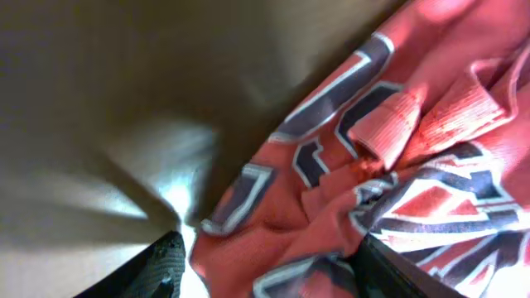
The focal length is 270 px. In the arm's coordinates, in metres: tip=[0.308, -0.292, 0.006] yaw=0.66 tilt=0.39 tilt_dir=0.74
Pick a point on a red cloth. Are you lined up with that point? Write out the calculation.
Red cloth: at (431, 148)
Going straight down, the gripper lands at: (264, 244)
Error right in the image: about 0.057 m
Error up in the image: about 0.033 m
Image right, in the arm's axes = (cos(yaw), sin(yaw)) = (cos(0.66), sin(0.66)) = (0.790, 0.613)
Image up, in the arm's axes = (-sin(yaw), cos(yaw)) = (-0.613, 0.790)
Move = error right * image right + error up * image up = 0.057 * (0.790, 0.613) + 0.033 * (-0.613, 0.790) = (0.025, 0.061) m
Target = tip + move = (0.308, -0.292) + (0.025, 0.061) = (0.333, -0.231) m
Length of the move = sqrt(0.025^2 + 0.061^2) = 0.066 m
Lined up (within 0.02 m)? 0.066 >= 0.02, so no
